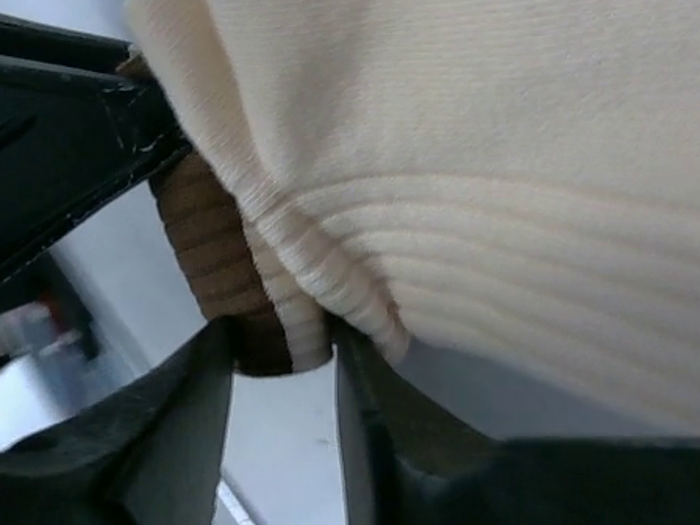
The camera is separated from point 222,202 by 13.2 centimeters.
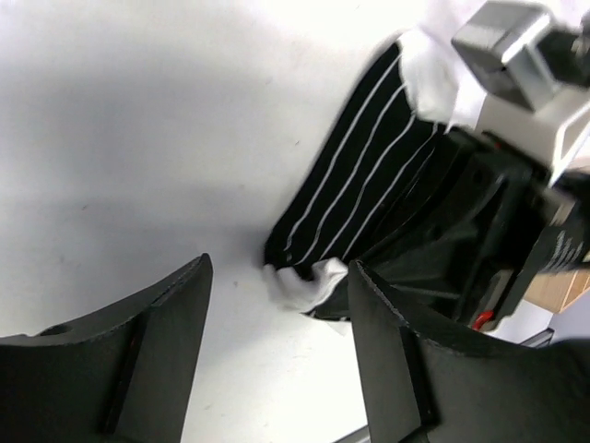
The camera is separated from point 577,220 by 18.2 centimeters.
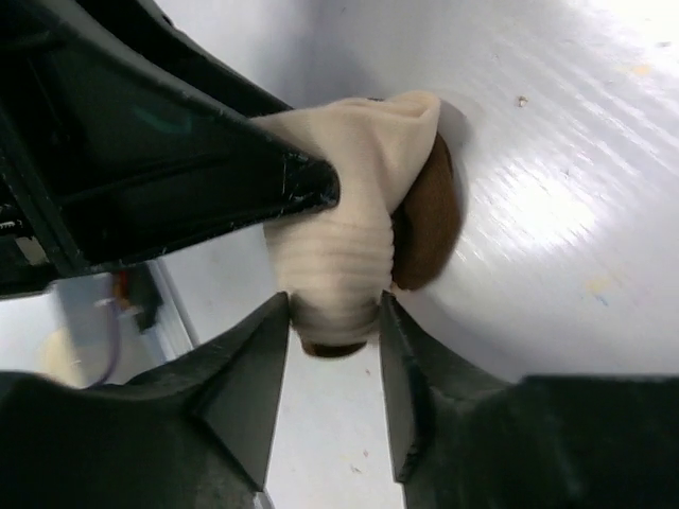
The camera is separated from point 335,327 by 14.3 centimeters.
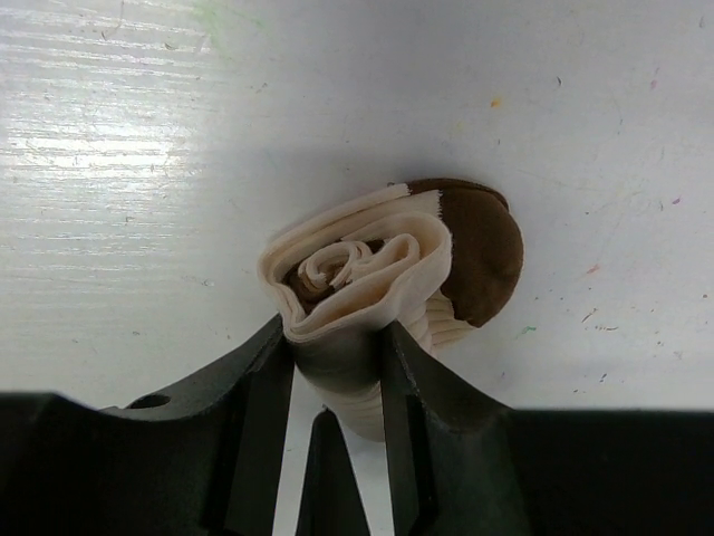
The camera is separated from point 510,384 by 22.5 centimeters.
